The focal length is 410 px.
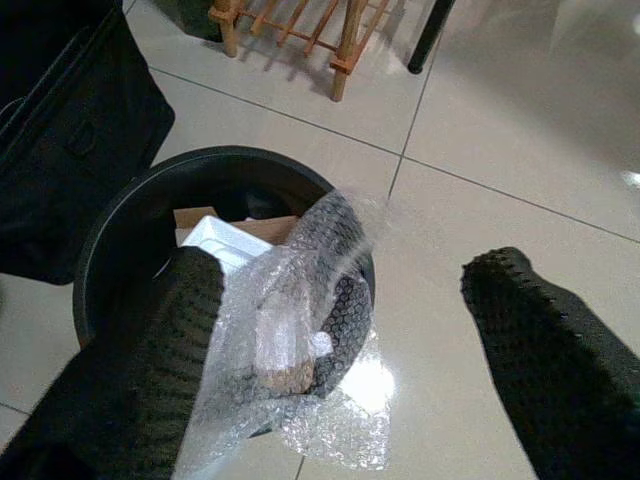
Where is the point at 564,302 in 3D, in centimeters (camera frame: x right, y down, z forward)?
(4.3, 1.2, 7.1)

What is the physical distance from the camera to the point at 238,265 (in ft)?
1.186

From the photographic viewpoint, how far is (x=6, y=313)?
19.39 inches

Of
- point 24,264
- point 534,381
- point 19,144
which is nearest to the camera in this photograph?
point 534,381

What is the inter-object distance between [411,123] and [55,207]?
19.43 inches

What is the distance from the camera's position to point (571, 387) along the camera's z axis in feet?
0.209

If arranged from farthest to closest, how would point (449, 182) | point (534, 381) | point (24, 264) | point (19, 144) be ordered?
1. point (449, 182)
2. point (24, 264)
3. point (19, 144)
4. point (534, 381)

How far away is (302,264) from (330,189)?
77mm

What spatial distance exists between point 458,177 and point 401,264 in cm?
16.7

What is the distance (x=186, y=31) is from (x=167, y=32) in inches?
1.18

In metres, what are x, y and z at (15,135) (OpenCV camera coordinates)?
(-0.268, -0.089, 0.349)

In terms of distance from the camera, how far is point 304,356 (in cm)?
30.2

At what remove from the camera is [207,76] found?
62.6cm

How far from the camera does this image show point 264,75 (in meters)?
0.636

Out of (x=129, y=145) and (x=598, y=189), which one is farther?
(x=598, y=189)

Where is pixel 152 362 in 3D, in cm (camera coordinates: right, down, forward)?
(-2.7, 2.0, 6.4)

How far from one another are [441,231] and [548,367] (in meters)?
0.526

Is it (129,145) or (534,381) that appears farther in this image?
(129,145)

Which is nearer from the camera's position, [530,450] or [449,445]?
[530,450]

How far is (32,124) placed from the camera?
0.357 metres

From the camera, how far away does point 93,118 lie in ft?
1.375

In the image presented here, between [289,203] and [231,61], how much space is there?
0.360m

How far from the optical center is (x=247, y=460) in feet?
1.543
